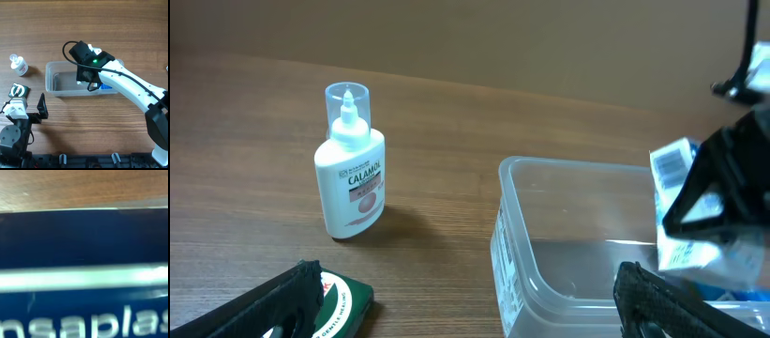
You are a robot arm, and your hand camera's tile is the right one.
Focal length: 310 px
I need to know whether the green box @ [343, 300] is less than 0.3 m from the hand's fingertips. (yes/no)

yes

